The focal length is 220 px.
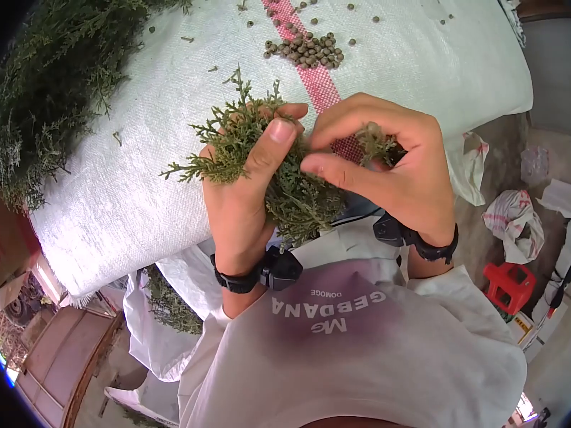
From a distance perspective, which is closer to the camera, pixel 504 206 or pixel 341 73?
pixel 341 73

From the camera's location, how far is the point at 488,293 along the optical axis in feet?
3.996

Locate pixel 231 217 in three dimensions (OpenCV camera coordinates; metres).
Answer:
(-0.038, 0.002, 0.154)

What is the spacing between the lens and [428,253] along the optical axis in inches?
7.61

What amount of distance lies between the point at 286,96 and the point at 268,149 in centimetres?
10.3

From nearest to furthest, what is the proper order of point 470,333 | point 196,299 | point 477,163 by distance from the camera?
point 470,333, point 196,299, point 477,163

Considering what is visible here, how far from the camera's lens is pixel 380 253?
36.5cm

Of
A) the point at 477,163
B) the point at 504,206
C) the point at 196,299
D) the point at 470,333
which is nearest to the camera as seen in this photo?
the point at 470,333

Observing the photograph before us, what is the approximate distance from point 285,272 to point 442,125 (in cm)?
25.7

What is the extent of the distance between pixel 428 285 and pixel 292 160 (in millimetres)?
271

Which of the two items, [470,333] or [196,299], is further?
[196,299]

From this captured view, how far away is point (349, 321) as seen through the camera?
242mm

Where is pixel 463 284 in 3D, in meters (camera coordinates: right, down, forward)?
(0.236, 0.097, 0.211)

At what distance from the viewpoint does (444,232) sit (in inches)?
5.98

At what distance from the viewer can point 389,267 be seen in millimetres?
350

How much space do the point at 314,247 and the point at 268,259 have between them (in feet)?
0.433

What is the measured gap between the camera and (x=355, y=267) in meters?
0.340

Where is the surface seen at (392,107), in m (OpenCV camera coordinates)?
(0.071, -0.072, 0.123)

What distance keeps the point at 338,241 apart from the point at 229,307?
0.658 ft

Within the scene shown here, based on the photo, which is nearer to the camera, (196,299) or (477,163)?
(196,299)

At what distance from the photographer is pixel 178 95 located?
0.610 feet

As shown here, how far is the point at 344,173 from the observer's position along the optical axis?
0.139m

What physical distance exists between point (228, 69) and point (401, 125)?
17.2 cm
